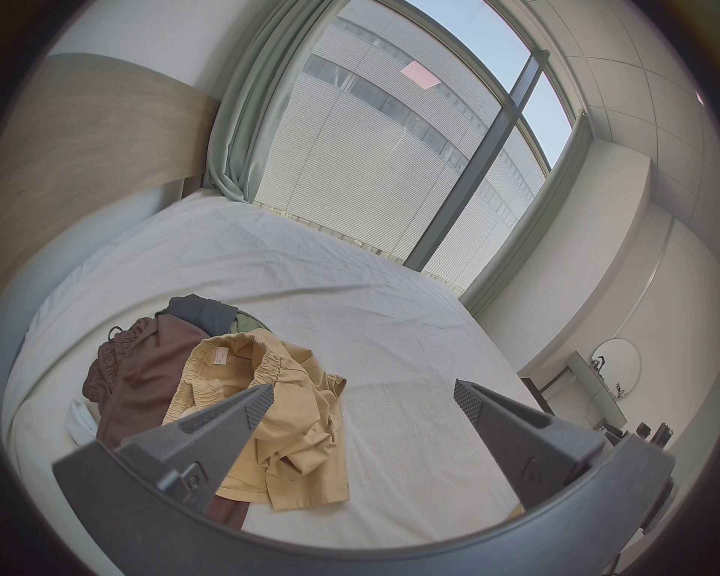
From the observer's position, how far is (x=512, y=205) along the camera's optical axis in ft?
4.595

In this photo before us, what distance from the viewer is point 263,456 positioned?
0.198 metres

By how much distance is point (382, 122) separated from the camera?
0.972 metres

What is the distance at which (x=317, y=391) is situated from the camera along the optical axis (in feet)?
0.977

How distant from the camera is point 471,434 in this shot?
0.432 m

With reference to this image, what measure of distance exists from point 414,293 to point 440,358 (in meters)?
0.481

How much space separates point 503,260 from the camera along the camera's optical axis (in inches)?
61.56

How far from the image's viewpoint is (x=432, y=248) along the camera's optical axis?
147.1 centimetres

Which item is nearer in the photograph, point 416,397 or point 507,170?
point 416,397

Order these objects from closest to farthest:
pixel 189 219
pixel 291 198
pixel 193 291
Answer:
pixel 193 291 < pixel 189 219 < pixel 291 198

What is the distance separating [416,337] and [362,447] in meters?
0.477

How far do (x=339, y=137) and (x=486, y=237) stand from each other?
1.475 m

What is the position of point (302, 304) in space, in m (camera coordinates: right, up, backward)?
(-0.164, -0.048, -0.554)

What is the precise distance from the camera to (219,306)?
347 mm

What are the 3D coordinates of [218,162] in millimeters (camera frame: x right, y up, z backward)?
(-684, 611, -715)

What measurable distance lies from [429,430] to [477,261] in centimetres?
171.5

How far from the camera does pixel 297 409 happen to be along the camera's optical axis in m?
0.207

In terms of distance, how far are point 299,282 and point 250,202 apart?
0.762m

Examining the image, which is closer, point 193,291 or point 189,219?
point 193,291

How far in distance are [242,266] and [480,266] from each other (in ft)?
6.454

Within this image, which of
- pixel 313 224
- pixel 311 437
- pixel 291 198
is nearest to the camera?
pixel 311 437

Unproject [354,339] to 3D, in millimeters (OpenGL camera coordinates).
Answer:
(-13, -149, -545)

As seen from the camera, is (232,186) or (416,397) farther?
(232,186)
